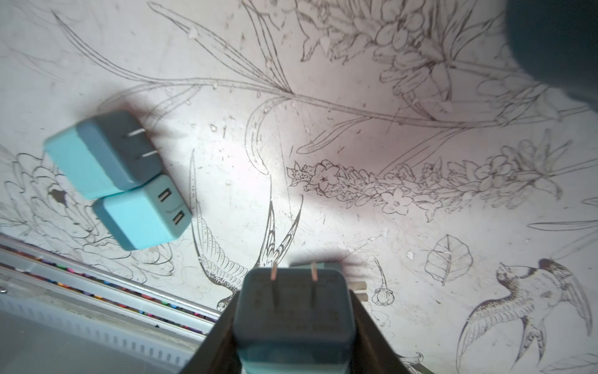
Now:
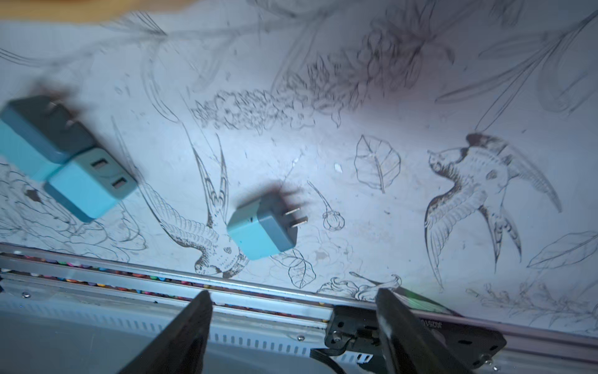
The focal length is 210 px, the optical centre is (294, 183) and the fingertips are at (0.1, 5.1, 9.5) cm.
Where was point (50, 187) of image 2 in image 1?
[102, 208]
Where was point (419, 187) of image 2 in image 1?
[478, 288]
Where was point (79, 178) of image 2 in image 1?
[141, 209]
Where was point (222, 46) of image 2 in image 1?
[347, 123]
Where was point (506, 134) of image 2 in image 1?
[574, 266]
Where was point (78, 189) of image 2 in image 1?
[133, 219]
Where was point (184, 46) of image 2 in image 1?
[307, 111]
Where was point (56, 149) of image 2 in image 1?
[130, 177]
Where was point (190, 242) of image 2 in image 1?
[224, 281]
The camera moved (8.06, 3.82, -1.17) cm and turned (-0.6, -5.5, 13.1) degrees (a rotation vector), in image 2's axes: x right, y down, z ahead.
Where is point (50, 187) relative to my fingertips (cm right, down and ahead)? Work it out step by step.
In image 1: (102, 208)
Lens distortion: small
Corrected for the turn = (102, 208) rotated by (0.6, 5.5, -13.1) degrees = (146, 241)
Shift in x = 146 - 50 = 96 px
Pixels from centre = 146 - 294 = -148 px
Depth = (focal length · move right - pixels from centre · move ahead) / shift = (210 · 8.06 - (-148) · (-1.17)) / 96 = (1692.6 - 173.16) / 96 = 1519.44 / 96 = 15.8 cm
Right of the camera = (x - centre x) · depth / focal length = (50 - 294) · 15.8 / 210 = -18.4 cm
Down from the camera = (y - centre y) · depth / focal length = (187 - 183) · 15.8 / 210 = 0.3 cm
From the fingertips = (right, down, depth) - fingertips = (-18.4, 0.3, 15.8) - (0.1, 5.1, 9.5) = (-18.5, -4.8, 6.3) cm
Between the fingers? no
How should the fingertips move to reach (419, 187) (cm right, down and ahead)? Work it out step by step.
In image 1: (478, 288)
Lens distortion: small
Corrected for the turn = (478, 288) rotated by (0.6, 5.5, -13.1) degrees = (538, 245)
Shift in x = 538 - 419 = 119 px
Pixels from centre = 538 - 294 = 244 px
Depth = (focal length · move right - pixels from centre · move ahead) / shift = (210 · 8.06 - 244 · (-1.17)) / 119 = (1692.6 - (-285.48)) / 119 = 1978.08 / 119 = 16.6 cm
Right of the camera = (x - centre x) · depth / focal length = (419 - 294) · 16.6 / 210 = 9.9 cm
Down from the camera = (y - centre y) · depth / focal length = (187 - 183) · 16.6 / 210 = 0.3 cm
From the fingertips = (right, down, depth) - fingertips = (9.9, 0.3, 16.6) - (0.1, 5.1, 9.5) = (9.8, -4.8, 7.1) cm
Between the fingers? no
